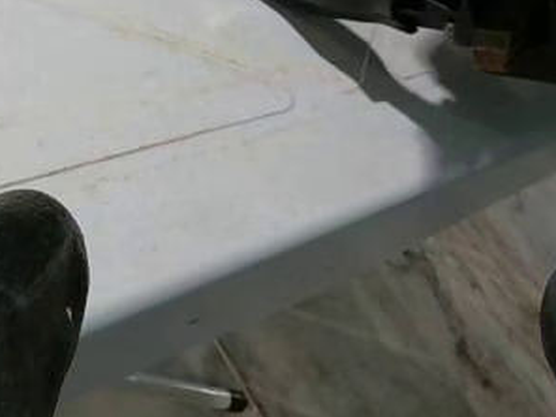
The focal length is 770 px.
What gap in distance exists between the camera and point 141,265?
0.14 metres

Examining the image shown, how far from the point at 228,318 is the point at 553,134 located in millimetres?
110

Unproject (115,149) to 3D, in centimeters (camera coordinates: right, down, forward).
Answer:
(-3.3, -1.2, 15.3)

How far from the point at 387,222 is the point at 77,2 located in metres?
0.09

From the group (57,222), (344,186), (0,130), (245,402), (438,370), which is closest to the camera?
(57,222)

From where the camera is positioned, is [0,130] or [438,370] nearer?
[0,130]

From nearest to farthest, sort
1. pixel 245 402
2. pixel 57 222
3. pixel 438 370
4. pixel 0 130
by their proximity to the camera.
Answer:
pixel 57 222
pixel 0 130
pixel 245 402
pixel 438 370

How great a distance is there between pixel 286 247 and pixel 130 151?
0.04m

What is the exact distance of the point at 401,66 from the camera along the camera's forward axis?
204mm

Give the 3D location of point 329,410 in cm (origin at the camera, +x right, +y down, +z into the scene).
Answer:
(6.5, 25.3, 94.5)

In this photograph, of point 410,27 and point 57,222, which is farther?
point 410,27

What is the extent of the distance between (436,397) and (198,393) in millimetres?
335

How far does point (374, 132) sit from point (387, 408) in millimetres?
843

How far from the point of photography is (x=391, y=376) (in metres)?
1.00

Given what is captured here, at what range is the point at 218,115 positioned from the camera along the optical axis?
170 millimetres

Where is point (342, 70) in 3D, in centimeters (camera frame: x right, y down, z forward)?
(1.7, -3.5, 19.4)

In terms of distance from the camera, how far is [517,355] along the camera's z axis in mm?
1098

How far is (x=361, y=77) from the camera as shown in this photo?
0.640 ft

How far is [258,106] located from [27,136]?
0.176ft

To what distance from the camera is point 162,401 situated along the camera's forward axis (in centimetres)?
88.4

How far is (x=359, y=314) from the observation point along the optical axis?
1034 millimetres

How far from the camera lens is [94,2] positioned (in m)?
0.18
